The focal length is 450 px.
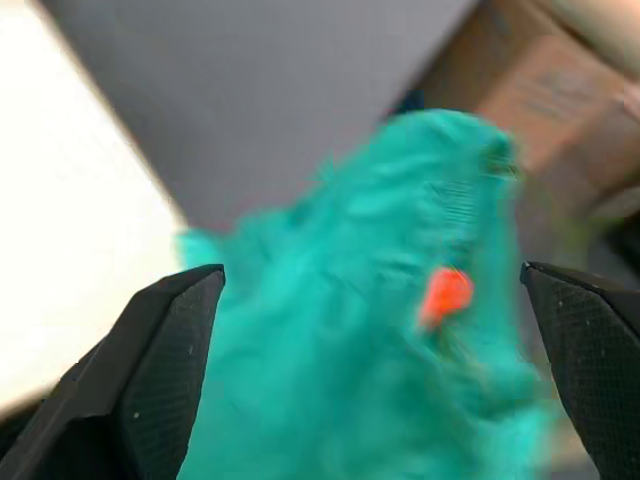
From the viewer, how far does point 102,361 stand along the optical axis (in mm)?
67

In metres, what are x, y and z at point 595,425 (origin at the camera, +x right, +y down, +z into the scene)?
(0.049, 0.033, 0.079)

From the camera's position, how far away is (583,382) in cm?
8.3

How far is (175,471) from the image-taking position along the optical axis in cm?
7.8

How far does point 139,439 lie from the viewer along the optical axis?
64 mm

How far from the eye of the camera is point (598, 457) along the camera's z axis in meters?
0.079

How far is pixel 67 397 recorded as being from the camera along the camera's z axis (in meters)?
0.062

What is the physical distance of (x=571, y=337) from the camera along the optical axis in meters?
0.087

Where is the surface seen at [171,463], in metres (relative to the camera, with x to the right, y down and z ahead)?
(-0.025, 0.037, 0.075)

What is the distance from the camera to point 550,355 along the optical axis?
9.8cm

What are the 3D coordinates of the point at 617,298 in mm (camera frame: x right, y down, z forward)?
(53, 10, 78)

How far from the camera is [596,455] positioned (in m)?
0.079
